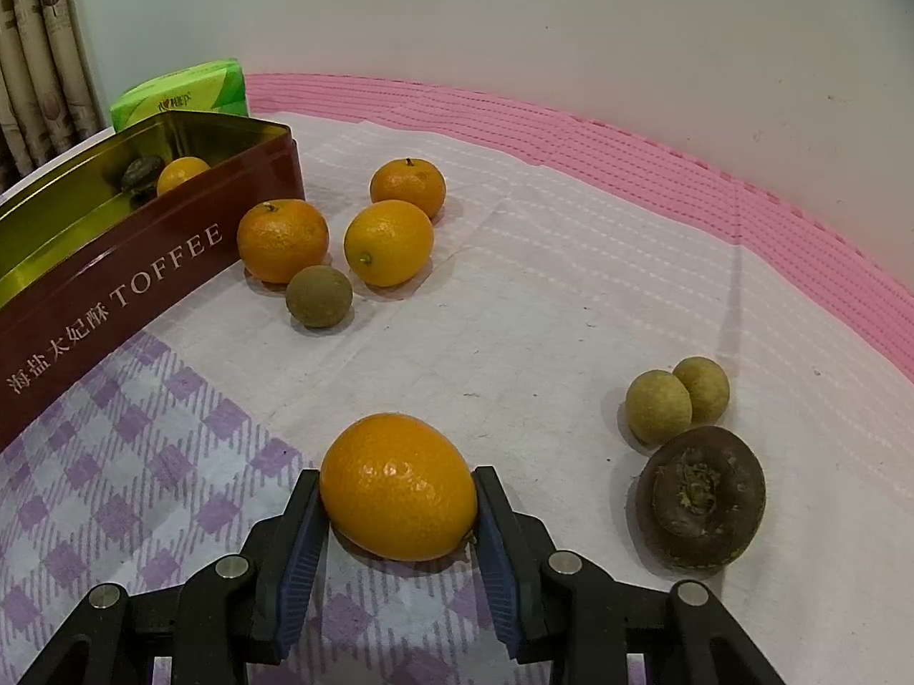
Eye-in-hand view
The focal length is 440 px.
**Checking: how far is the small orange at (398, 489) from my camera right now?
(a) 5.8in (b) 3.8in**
b

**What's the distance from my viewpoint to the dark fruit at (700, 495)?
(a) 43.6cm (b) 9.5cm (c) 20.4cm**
b

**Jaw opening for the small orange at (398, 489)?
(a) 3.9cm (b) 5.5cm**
a

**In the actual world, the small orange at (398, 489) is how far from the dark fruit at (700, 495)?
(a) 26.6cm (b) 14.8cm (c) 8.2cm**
c

